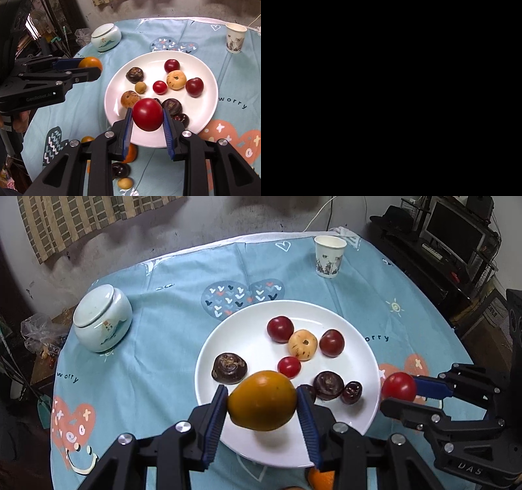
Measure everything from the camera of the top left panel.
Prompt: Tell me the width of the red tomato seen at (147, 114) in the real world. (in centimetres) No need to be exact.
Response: 3 cm

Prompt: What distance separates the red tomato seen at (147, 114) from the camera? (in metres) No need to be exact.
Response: 0.10 m

